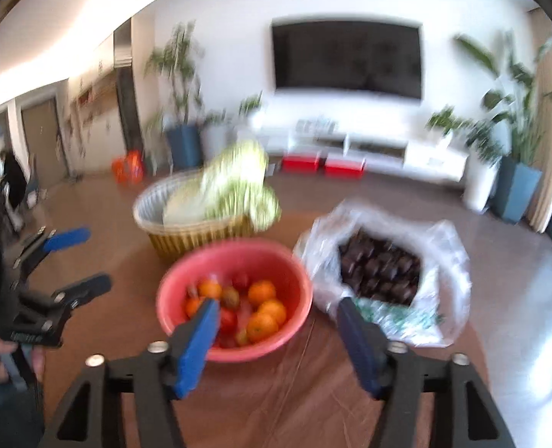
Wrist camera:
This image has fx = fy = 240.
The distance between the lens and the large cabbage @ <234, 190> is 34.8 centimetres.
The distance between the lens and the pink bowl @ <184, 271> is 31.2 centimetres.
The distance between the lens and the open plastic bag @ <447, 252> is 24.4 centimetres.
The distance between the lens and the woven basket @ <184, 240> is 34.7 centimetres.
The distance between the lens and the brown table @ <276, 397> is 20.3 centimetres.
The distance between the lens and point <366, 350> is 7.2 centimetres.
